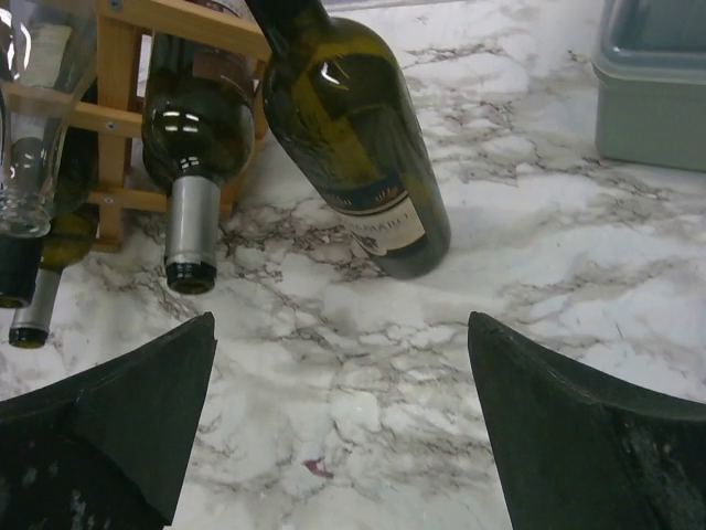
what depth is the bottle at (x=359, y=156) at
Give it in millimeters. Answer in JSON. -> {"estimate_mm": 220}
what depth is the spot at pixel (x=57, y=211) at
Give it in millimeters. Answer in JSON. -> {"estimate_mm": 349}
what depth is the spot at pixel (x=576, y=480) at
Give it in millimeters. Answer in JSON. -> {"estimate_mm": 74}
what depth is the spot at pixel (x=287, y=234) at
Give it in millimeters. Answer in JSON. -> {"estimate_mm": 431}
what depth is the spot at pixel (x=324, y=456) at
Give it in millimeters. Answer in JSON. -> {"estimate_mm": 338}
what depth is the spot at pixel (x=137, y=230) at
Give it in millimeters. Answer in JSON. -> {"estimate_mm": 506}
